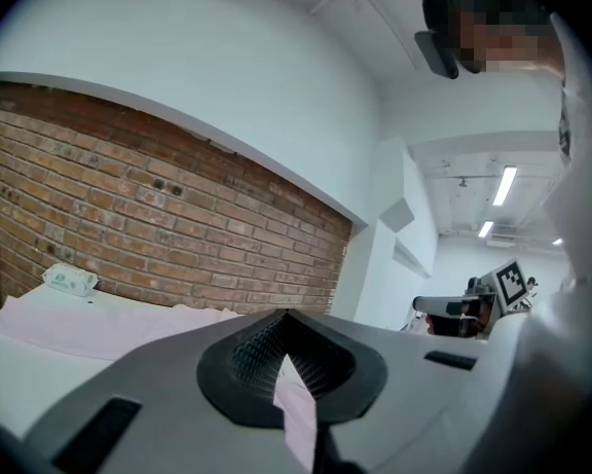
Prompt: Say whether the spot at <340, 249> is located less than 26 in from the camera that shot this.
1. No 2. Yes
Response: 1

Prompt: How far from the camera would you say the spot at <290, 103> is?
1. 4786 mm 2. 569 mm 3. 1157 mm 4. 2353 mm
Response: 2

